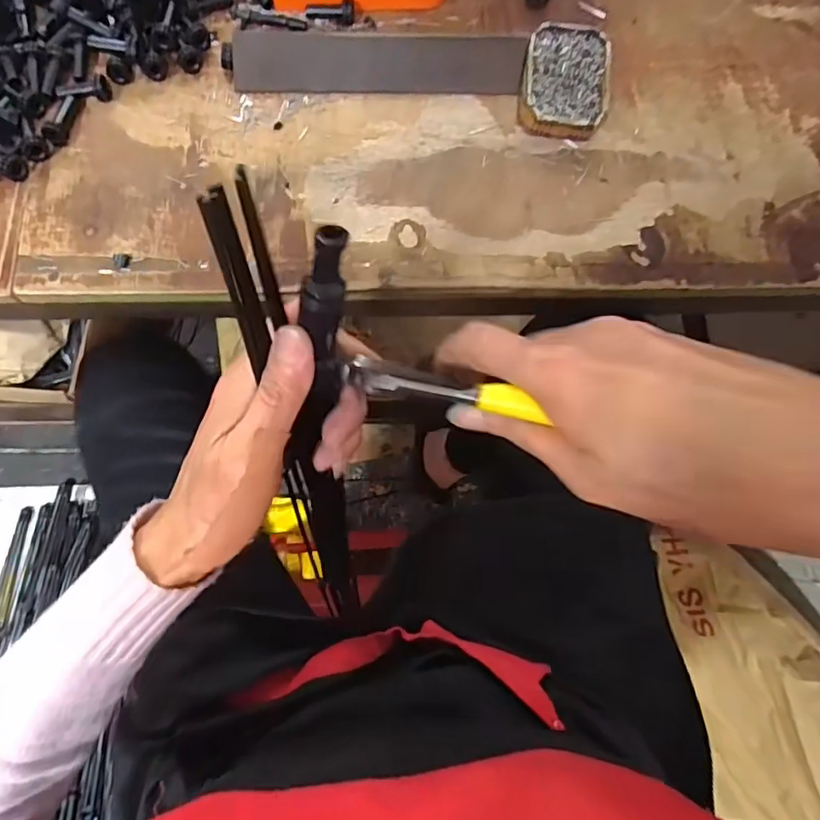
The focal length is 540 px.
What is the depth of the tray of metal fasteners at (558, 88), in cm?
41.1
